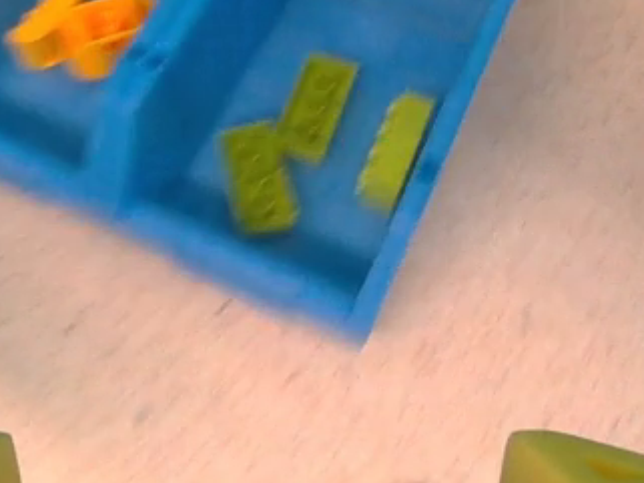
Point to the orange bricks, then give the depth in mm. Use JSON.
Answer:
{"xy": [81, 21], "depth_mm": 463}

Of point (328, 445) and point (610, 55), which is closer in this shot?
point (328, 445)

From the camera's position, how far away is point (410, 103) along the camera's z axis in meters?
0.464

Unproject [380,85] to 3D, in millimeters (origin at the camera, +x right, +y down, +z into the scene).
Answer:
(37, -101, 502)

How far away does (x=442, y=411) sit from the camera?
43.4 centimetres

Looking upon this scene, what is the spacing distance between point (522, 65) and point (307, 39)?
14.1 cm

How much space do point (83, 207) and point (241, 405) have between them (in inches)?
5.37

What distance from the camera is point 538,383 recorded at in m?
0.443

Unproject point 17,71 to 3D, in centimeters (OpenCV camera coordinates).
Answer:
(-19.9, -11.1, 49.0)

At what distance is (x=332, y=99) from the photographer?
477 millimetres

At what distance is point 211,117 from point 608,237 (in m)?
0.246

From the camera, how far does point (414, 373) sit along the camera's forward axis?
0.440m

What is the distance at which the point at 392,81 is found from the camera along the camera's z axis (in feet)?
1.651

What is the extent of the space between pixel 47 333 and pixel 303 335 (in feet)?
0.473

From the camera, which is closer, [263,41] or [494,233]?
[494,233]

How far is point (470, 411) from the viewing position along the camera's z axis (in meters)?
0.435

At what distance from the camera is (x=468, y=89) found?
38.2 cm

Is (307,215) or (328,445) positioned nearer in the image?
(328,445)
